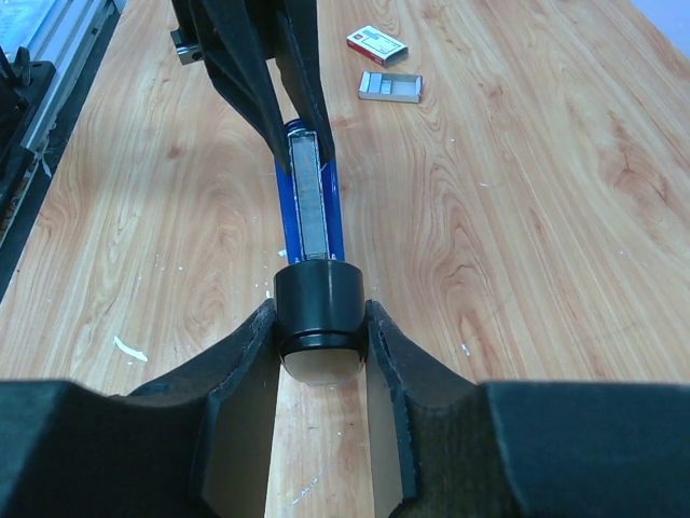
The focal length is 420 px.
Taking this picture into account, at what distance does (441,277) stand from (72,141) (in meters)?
0.398

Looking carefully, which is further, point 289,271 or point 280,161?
point 280,161

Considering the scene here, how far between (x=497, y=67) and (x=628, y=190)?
214mm

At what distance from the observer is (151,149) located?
16.74 inches

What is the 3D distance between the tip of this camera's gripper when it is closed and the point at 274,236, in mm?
220

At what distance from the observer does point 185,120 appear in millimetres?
450

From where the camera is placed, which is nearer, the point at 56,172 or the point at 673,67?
the point at 56,172

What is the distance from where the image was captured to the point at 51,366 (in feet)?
0.976

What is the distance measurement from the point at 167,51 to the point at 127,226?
28.5 cm

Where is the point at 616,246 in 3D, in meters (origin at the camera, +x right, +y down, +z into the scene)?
(0.228, -0.008, 0.346)

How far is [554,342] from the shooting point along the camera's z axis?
11.81 inches

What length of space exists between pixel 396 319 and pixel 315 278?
19.9cm

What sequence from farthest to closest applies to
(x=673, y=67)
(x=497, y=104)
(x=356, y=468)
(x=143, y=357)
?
(x=673, y=67) → (x=497, y=104) → (x=143, y=357) → (x=356, y=468)

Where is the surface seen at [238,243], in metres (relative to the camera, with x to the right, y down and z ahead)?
(-0.087, -0.011, 0.356)

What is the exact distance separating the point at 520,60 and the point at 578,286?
31.3 cm

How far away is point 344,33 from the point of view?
0.542m

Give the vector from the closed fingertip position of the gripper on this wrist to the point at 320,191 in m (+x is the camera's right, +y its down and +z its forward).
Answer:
(-0.005, -0.055, 0.081)

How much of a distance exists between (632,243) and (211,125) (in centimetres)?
41.4

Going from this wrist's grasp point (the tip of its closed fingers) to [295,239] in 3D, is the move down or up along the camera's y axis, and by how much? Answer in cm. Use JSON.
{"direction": "up", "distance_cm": 2.9}

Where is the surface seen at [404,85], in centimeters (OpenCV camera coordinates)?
(7.1, -19.3, 47.4)

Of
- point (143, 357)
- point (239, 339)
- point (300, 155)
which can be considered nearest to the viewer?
point (239, 339)

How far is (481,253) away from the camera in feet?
1.134

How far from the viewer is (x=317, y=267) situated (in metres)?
0.127

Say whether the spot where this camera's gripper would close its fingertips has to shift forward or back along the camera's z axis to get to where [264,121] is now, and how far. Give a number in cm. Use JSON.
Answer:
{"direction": "forward", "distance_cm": 7.0}

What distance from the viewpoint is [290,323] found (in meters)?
0.122

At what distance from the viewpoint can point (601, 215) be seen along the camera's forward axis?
365mm

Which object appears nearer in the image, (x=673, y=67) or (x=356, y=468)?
(x=356, y=468)
